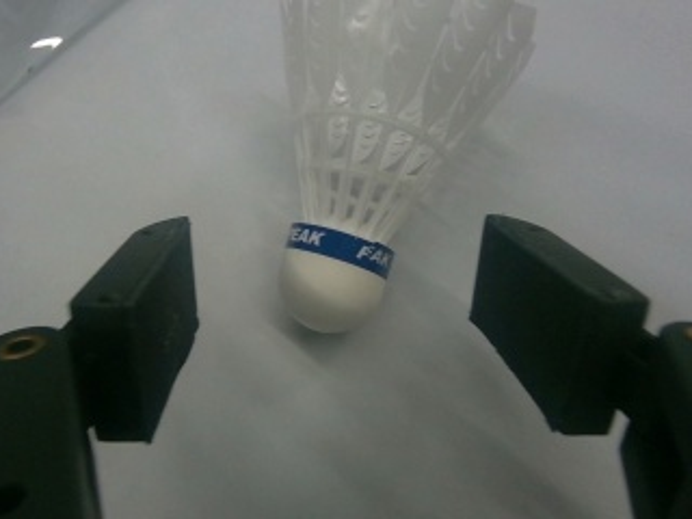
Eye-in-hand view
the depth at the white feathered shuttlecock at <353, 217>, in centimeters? 10.8 cm
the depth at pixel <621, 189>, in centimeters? 13.5 cm
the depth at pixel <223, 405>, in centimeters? 11.6 cm
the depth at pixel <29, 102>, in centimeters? 16.2 cm
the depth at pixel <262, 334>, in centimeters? 12.3 cm
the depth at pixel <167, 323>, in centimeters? 8.0 cm
